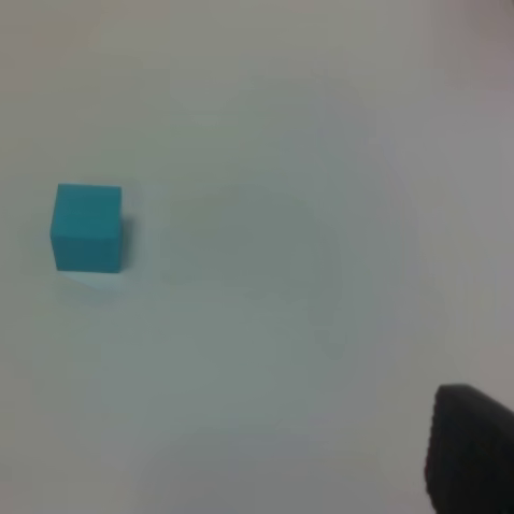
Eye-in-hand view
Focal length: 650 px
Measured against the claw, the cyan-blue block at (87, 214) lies left.
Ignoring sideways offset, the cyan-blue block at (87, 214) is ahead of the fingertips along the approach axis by 11.0 in.
